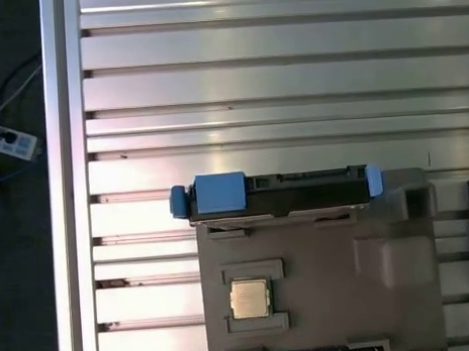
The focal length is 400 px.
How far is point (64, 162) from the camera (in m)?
0.373
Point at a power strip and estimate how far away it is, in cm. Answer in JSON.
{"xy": [22, 149], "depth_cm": 119.4}
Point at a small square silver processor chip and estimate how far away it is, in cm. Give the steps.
Pixel: (249, 294)
Opposite edges: (248, 279), (251, 316)
Apparent span = √((251 − 248)² + (316 − 279)²) = 37 px
True span ≈ 3.3 cm
Depth = focal length × true span ÷ apparent span = 400 × 3.3 ÷ 37 = 35.7 cm
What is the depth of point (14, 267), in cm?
118.6
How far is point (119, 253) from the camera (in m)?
0.372
